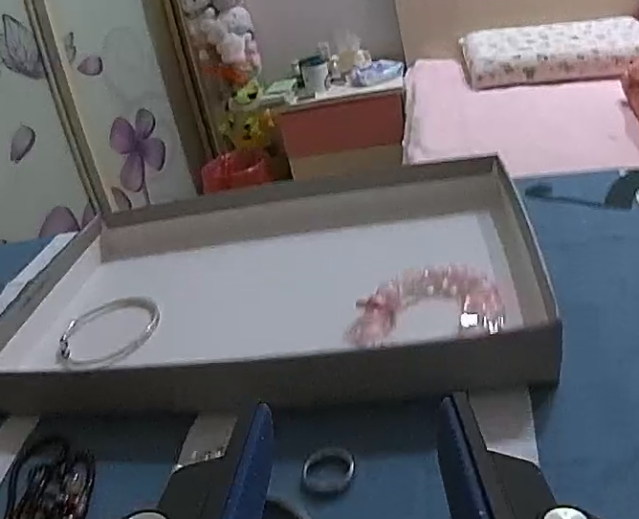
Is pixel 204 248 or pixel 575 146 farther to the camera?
pixel 575 146

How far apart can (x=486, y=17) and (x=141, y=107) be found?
125.5 cm

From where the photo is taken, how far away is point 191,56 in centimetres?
227.7

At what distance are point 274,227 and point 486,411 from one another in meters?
0.237

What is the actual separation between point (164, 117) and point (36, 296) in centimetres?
182.8

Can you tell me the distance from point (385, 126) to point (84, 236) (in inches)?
62.92

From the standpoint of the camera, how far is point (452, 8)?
1947mm

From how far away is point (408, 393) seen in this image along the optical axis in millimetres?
250

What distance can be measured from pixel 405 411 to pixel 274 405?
0.197 ft

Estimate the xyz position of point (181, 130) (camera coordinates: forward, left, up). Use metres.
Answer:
(2.206, 0.536, 0.495)

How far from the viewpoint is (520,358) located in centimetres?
23.4

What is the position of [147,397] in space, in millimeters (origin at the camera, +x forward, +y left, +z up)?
(275, 84, -67)

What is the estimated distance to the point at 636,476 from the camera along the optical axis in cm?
18.7

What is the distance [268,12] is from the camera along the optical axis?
214.3 cm

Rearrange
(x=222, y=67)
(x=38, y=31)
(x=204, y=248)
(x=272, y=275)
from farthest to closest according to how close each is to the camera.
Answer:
(x=222, y=67), (x=38, y=31), (x=204, y=248), (x=272, y=275)

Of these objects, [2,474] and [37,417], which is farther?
[37,417]

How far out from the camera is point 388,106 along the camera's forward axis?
1.892m

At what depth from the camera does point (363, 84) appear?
1.934 meters

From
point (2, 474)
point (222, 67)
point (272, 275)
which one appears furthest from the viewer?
point (222, 67)

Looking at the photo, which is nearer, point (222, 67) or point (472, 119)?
point (472, 119)

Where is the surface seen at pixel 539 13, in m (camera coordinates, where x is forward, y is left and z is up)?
(1.885, -0.775, 0.884)

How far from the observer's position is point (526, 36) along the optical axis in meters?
1.767

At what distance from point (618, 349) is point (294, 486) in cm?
15.9
